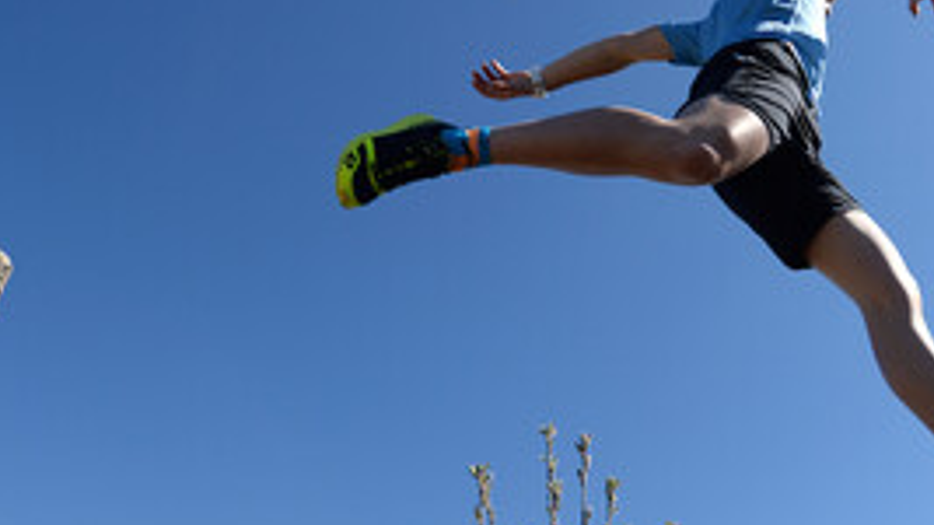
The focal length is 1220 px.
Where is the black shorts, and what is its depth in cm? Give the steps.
Position in the image: (792, 155)
Endpoints: (746, 43), (806, 267)
Apparent size = sqrt((806 - 746)^2 + (267 - 43)^2) = 232 px
True size ≈ 47.2 cm
Distance from the camera = focal length * true size / apparent size = 1220 * 47.2 / 232 = 248.2 cm
